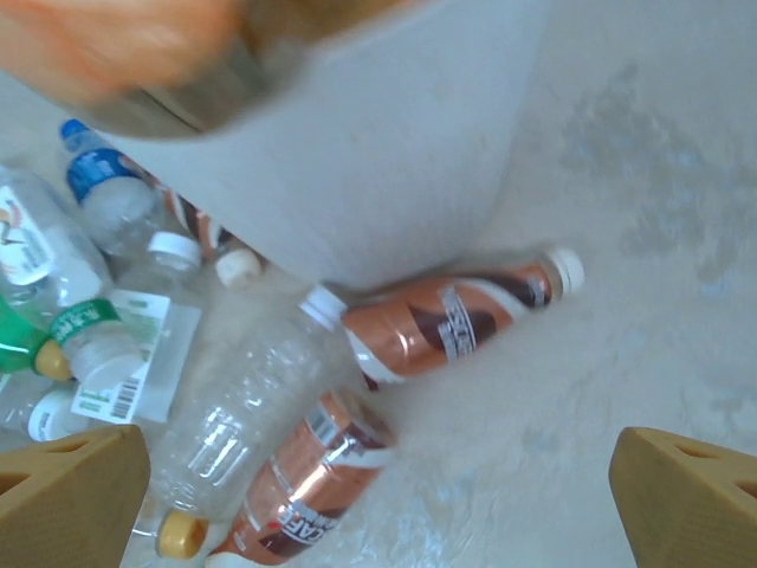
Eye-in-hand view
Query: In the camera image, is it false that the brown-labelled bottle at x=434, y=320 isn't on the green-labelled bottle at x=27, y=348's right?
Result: Yes
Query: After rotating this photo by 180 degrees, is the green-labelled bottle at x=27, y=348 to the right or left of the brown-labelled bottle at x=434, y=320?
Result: Right
